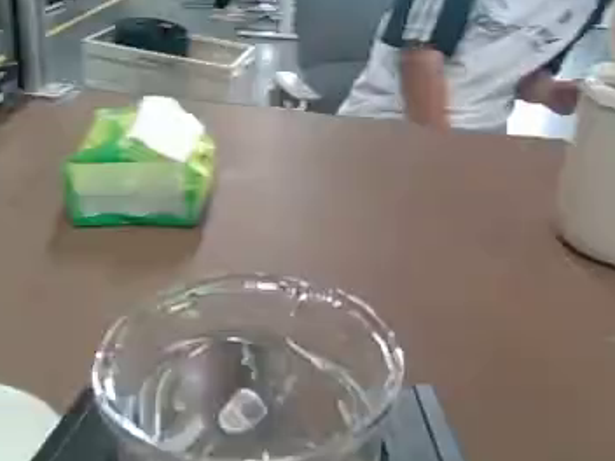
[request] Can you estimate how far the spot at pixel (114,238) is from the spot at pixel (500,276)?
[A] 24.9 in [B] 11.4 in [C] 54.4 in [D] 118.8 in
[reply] [B]
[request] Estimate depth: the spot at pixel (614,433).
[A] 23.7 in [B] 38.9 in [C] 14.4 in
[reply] [C]
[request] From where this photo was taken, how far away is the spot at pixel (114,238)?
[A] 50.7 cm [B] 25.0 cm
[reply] [A]
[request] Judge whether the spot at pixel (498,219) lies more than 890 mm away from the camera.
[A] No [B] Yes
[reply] [A]
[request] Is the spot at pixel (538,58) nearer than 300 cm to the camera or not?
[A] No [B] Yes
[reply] [B]
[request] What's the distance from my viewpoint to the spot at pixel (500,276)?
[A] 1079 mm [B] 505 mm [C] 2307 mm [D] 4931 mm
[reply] [B]
